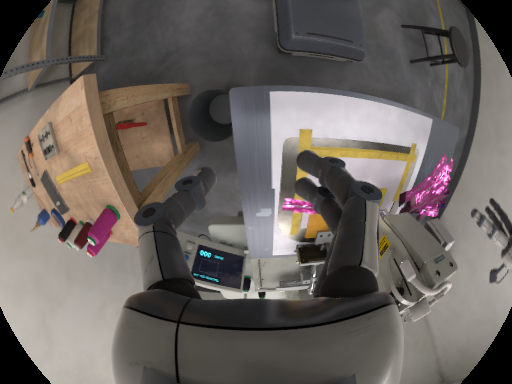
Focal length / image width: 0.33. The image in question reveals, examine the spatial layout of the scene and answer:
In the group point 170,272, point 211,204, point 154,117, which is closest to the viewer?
point 170,272

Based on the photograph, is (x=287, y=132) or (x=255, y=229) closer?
(x=287, y=132)

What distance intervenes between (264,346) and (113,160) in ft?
1.64

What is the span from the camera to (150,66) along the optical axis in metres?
0.74

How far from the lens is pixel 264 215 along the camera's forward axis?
373 millimetres

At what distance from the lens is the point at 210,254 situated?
0.48 metres

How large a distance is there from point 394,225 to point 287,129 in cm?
27.0

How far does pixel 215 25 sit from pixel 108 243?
201.9cm

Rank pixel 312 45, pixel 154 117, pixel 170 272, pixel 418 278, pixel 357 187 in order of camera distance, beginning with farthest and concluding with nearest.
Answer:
pixel 154 117
pixel 312 45
pixel 418 278
pixel 357 187
pixel 170 272

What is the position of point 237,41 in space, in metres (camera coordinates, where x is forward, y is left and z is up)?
(0.706, 0.108, 0.878)

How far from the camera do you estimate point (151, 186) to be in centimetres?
60.3

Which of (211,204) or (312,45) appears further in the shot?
(211,204)

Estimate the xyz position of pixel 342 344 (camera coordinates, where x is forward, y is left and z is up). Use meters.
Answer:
(0.019, -0.016, -0.029)

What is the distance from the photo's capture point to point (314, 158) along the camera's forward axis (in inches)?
4.16

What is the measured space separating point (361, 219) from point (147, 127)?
1.03m

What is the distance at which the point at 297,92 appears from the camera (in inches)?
9.00

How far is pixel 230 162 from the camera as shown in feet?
3.83

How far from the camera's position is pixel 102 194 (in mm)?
346

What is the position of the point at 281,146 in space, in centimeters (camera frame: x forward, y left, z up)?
(28.2, -4.4, 7.8)

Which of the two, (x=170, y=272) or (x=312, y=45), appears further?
(x=312, y=45)

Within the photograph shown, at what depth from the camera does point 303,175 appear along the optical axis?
12.28 inches

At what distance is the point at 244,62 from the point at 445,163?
3.489 ft

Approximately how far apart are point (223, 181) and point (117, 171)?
3.014ft
